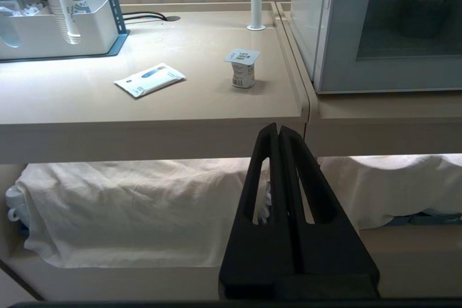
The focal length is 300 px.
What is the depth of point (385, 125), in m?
0.56
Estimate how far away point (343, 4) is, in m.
0.48
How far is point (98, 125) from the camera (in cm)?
53.5
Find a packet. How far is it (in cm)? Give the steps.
Pixel: (158, 77)
Edges: (125, 90), (176, 69)
Span in pixels = √((176 − 125)² + (90 − 69)²) = 55 px
Actual span ≈ 12.0 cm
Distance from the camera = focal length × actual span ÷ span in pixels = 300 × 12.0 ÷ 55 = 65.5 cm
